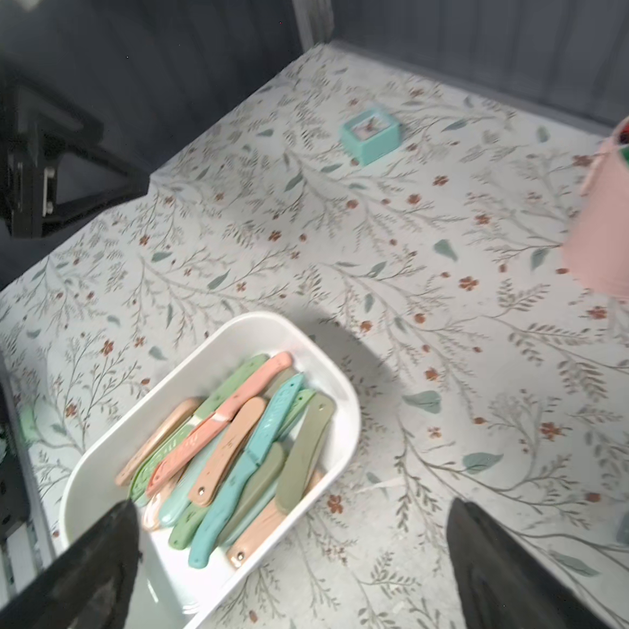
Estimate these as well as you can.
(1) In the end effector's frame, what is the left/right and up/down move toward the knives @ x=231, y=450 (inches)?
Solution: 2.5 to the left, 6.1 down
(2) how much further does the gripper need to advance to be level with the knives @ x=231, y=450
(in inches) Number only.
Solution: 6.9
